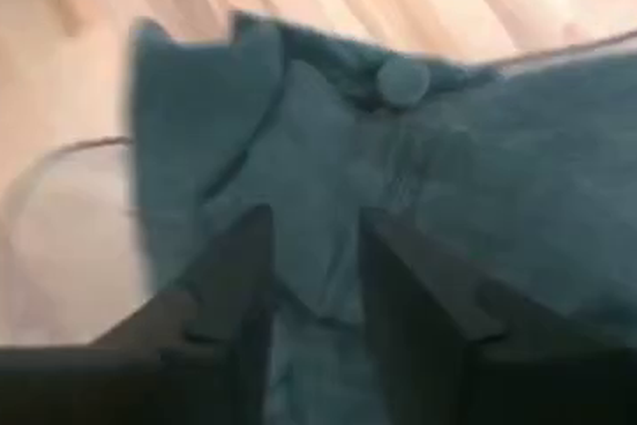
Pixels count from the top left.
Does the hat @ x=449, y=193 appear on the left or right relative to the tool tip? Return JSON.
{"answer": "right"}

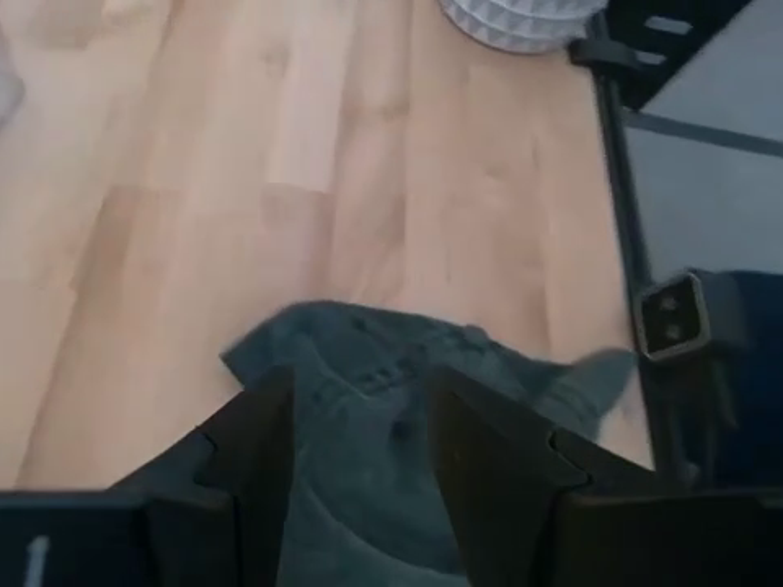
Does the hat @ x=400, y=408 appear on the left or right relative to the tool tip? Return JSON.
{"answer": "right"}

